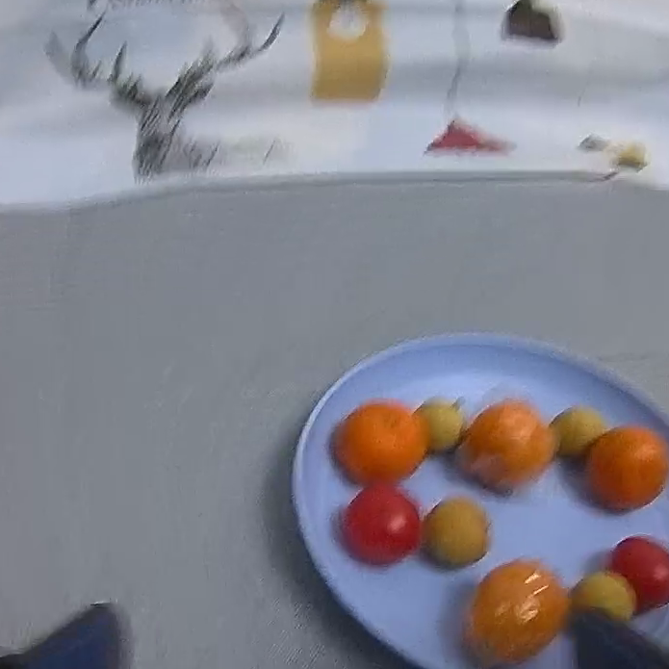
- Laying a cloth over one half of the frame, right or left, which half leaves the yellow-green round fruit @ x=604, y=589 uncovered?
= left
- Assuming the lens faces north, is the small yellow-brown round fruit @ x=454, y=537 east or west of the yellow-green round fruit @ x=604, y=589?
= west
- Scanning the photo from its left edge to its right, does the centre come before or after the small yellow-brown round fruit @ x=454, y=537?
= before
